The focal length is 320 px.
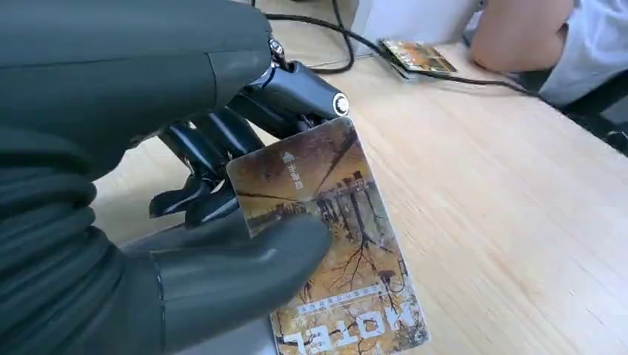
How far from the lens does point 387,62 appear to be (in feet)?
1.073

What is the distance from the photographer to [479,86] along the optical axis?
33.8 cm

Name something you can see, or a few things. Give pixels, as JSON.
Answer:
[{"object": "wooden table", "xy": [503, 192]}, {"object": "card", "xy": [333, 245]}]

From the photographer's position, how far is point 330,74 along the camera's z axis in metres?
0.292

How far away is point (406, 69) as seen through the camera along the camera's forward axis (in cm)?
30.6
